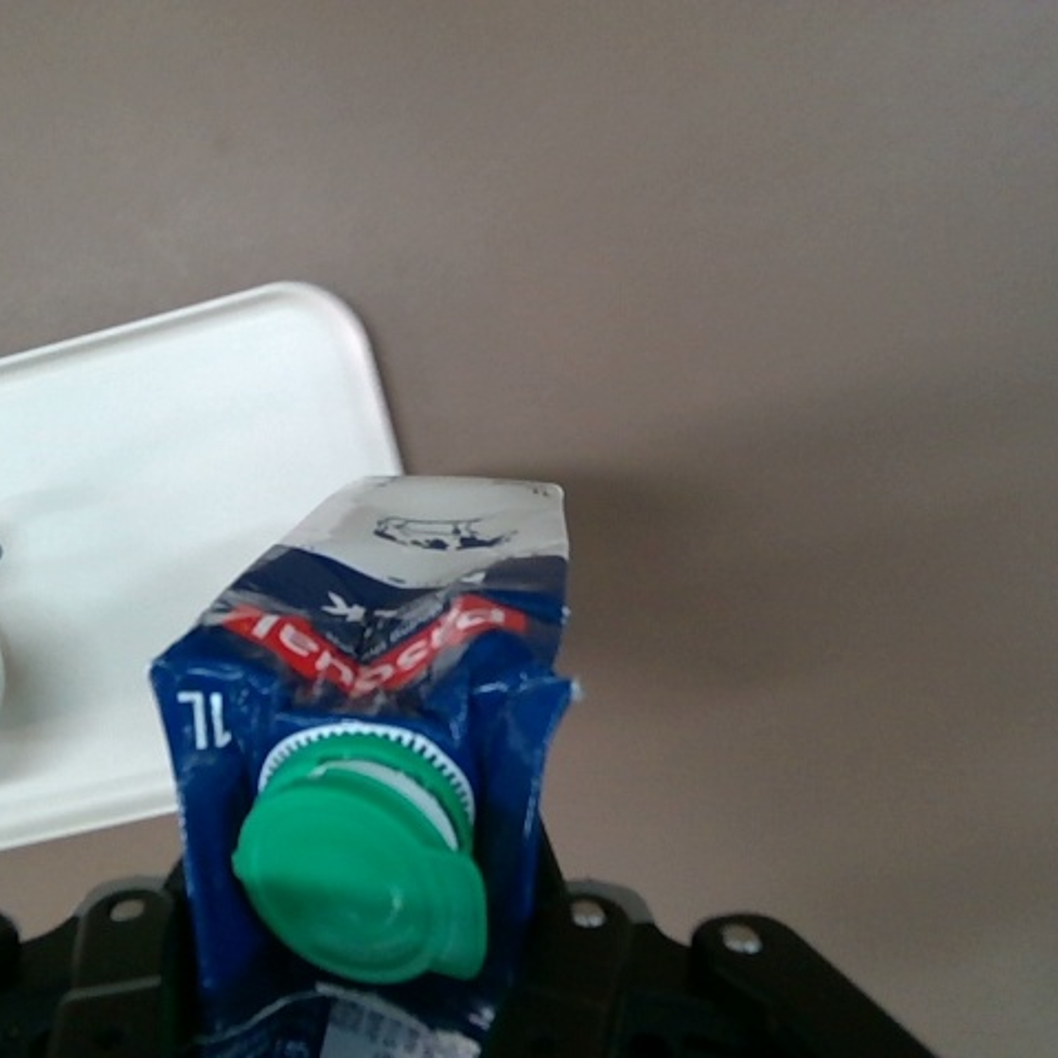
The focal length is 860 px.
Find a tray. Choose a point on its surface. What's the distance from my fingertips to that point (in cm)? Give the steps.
Where the fingertips would meet: pixel (383, 842), depth ≈ 16.4 cm
Tray: pixel (93, 479), depth ≈ 37.2 cm
Forward = object depth - fingertip depth = 37.2 - 16.4 = 20.8 cm
Right of the fingertips ≈ -14.1 cm
Down from the fingertips ≈ -8.3 cm
Total distance = √(forward² + right² + down²) = √(20.8² + (-14.1)² + (-8.3)²) = 26.5 cm
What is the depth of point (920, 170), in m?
0.346
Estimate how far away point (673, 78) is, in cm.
34.1
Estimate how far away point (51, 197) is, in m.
0.355
